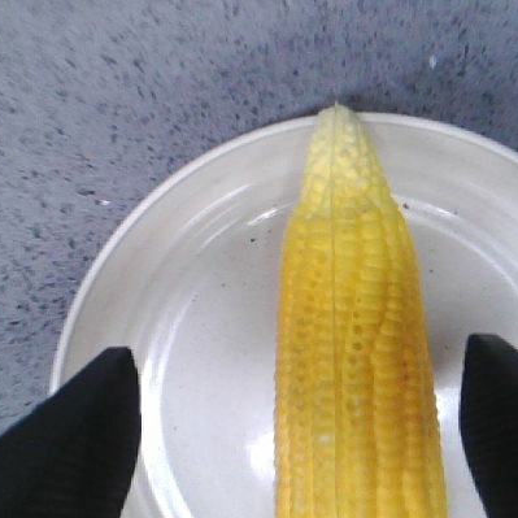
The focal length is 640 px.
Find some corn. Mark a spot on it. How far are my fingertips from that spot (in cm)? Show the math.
Where the fingertips would meet: pixel (300, 380), depth ≈ 12.0 cm
Corn: pixel (361, 495), depth ≈ 17.8 cm
Forward = object depth − fingertip depth = 17.8 − 12.0 = 5.8 cm
Right of the fingertips ≈ 1.7 cm
Down from the fingertips ≈ 4.6 cm
Distance = √(forward² + right² + down²) = √(5.8² + 1.7² + 4.6²) = 7.6 cm
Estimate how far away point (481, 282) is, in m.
0.22
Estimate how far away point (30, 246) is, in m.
0.24
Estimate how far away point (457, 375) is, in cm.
22.3
